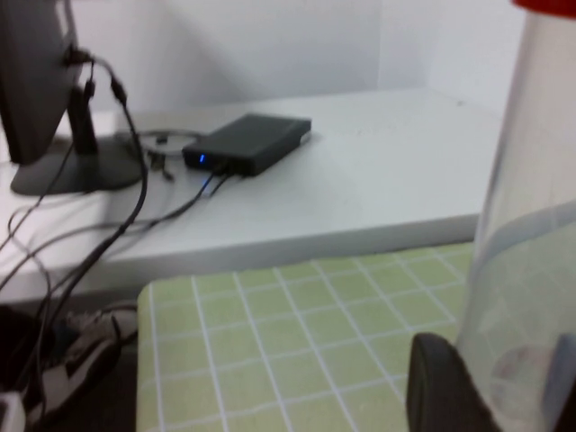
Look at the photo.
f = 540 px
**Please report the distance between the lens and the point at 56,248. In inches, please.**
About 20.8 in from the camera.

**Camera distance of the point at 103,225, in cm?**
Around 56.8 cm.

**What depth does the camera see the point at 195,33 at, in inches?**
Roughly 41.5 in.

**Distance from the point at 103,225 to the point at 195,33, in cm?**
It comes to 61.1 cm.

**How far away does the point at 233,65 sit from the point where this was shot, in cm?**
The depth is 110.4 cm.

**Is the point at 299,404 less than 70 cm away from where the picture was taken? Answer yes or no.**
Yes

